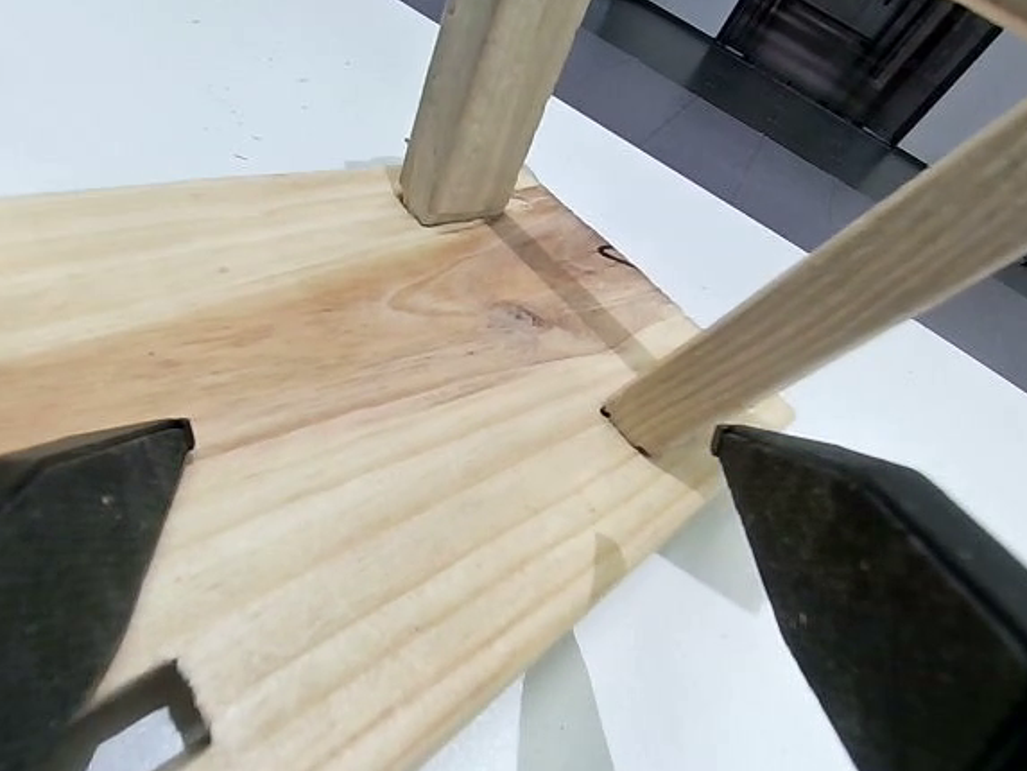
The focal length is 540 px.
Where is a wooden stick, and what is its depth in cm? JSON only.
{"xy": [957, 223], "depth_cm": 8.5}
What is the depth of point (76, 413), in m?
0.10
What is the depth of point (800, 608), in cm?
7.5
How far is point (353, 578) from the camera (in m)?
0.10
